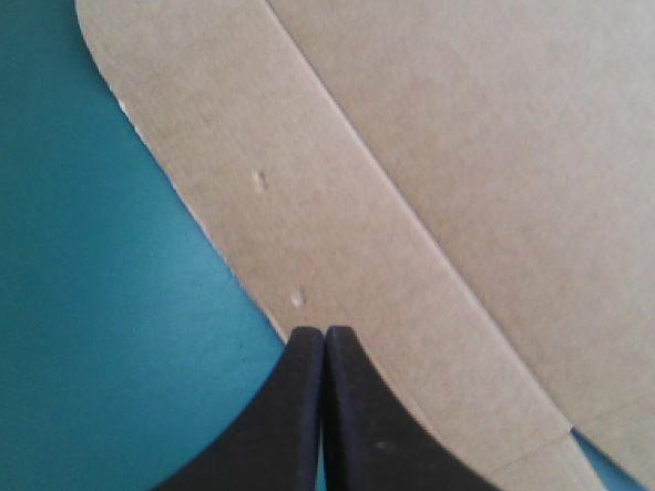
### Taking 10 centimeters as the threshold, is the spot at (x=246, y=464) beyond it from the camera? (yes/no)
no

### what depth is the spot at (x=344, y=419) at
8.4 centimeters

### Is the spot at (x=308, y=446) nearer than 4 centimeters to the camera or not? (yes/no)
no

